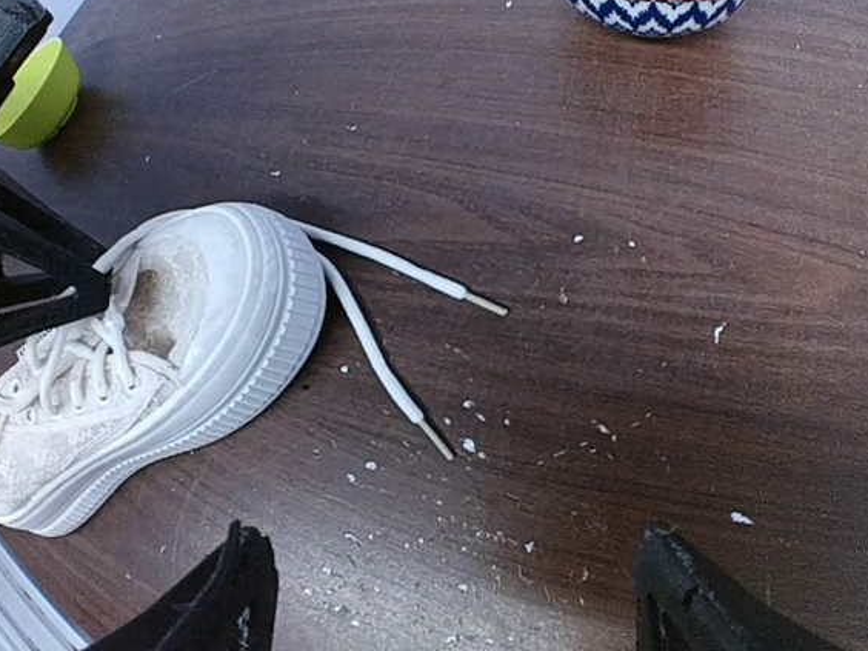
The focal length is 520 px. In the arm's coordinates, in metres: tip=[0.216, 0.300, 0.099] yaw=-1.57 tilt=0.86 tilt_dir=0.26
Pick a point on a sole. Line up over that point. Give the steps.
Sole: at (274, 359)
Where the gripper would land: (524, 526)
Gap right in the image ≈ -0.090 m
Gap up in the image ≈ 0.062 m
Image right, in the arm's axes = (cos(yaw), sin(yaw)) = (cos(-1.57), sin(-1.57)) = (0.001, -1.000)
Image up, in the arm's axes = (-sin(yaw), cos(yaw)) = (1.000, 0.001)
Move = gap right · image right + gap up · image up = -0.090 · (0.001, -1.000) + 0.062 · (1.000, 0.001) = (0.062, 0.090) m
Target = tip + move = (0.216, 0.300) + (0.062, 0.090) = (0.278, 0.390) m
Distance to move = √(0.062² + 0.090²) = 0.109 m
Lined up before the move (within 0.02 m)? 0.109 ≥ 0.02, so no
